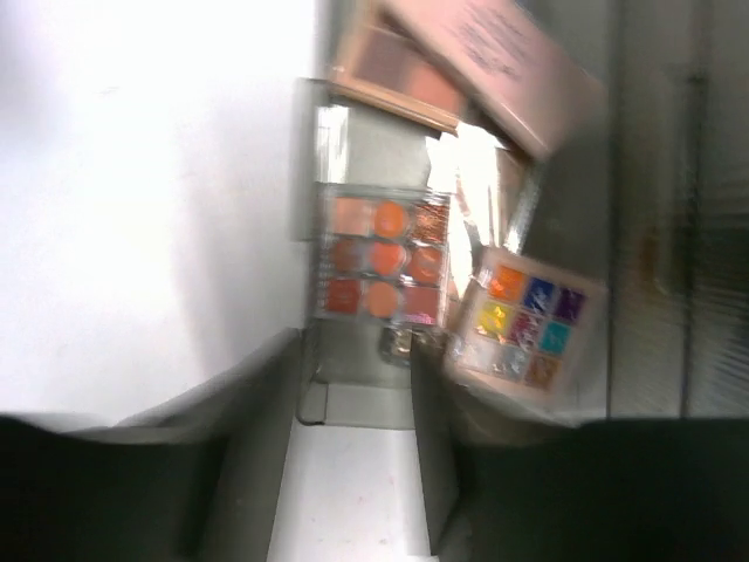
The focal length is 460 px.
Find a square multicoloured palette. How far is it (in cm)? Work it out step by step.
Pixel: (531, 310)
Edge pixels: (502, 393), (546, 265)
Span in the image = √((546 − 502)² + (393 − 265)²) = 135 px
True span ≈ 7.1 cm
Depth = focal length × true span ÷ span in the image = 460 × 7.1 ÷ 135 = 24.2 cm
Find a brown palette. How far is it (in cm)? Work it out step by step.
Pixel: (380, 70)
Edge pixels: (342, 41), (451, 82)
Span in the image = √((451 − 342)² + (82 − 41)²) = 116 px
True span ≈ 5.6 cm
Depth = focal length × true span ÷ span in the image = 460 × 5.6 ÷ 116 = 22.2 cm
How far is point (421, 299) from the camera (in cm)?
23.2
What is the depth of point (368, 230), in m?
0.24
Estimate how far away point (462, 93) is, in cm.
21.7
